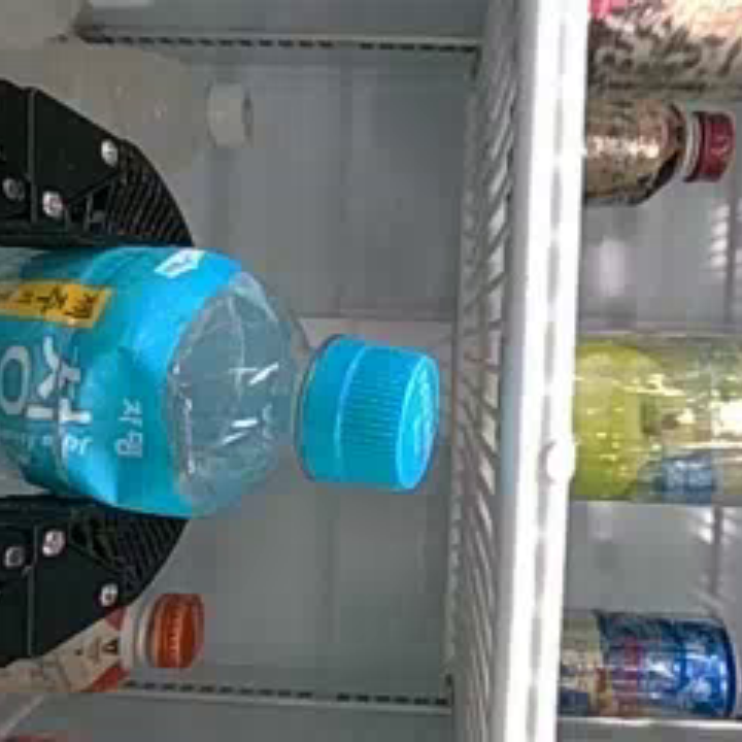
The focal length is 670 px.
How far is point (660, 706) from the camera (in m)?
0.334
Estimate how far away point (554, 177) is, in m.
0.152
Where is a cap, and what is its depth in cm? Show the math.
Position in the image: (366, 428)
Edge pixels: (359, 483), (379, 348)
Apparent span = sqrt((379 - 359)^2 + (483 - 348)^2) = 136 px
Actual span ≈ 3.0 cm
Depth = focal length * actual span / apparent span = 670 * 3.0 / 136 = 14.8 cm
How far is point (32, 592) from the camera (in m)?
0.121
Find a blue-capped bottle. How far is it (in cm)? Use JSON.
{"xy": [112, 366], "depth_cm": 13.3}
